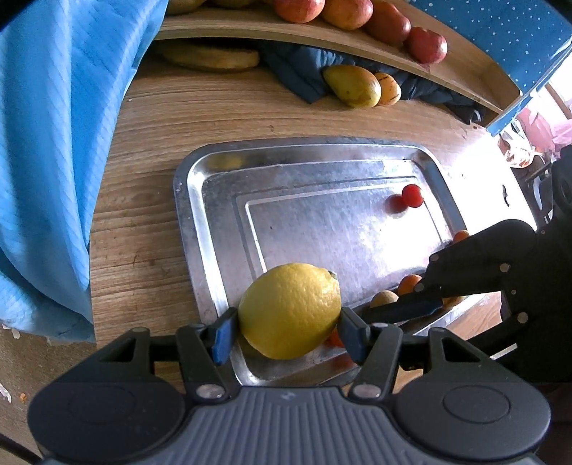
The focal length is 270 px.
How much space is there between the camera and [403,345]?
90mm

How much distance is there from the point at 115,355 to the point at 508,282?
198 mm

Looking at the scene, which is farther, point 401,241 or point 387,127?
point 387,127

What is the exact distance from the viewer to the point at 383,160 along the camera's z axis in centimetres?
27.8

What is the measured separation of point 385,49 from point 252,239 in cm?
31.9

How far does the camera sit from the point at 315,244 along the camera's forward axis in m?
0.215

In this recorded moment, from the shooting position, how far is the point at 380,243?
0.234 meters

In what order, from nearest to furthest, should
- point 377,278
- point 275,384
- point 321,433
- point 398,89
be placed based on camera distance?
point 321,433
point 275,384
point 377,278
point 398,89

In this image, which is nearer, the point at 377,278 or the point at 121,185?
the point at 121,185

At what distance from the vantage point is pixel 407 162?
0.961 ft

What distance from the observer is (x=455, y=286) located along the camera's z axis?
0.146 meters

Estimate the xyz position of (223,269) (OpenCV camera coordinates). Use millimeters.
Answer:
(-45, 26, 185)

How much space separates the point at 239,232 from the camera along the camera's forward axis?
0.199 m

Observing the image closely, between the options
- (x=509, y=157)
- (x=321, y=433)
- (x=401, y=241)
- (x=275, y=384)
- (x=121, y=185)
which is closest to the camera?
(x=321, y=433)

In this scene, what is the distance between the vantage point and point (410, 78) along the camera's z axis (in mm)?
331

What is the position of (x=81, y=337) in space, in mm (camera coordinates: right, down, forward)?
(-259, 127, 243)

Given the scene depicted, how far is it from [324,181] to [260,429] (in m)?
0.220

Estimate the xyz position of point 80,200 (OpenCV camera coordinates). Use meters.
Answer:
(-0.148, -0.025, 0.149)

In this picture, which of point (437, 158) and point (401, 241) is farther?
point (437, 158)

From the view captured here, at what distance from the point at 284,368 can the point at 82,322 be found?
0.863 ft

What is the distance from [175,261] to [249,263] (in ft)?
0.179

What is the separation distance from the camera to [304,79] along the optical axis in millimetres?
277

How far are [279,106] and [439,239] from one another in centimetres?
23.0
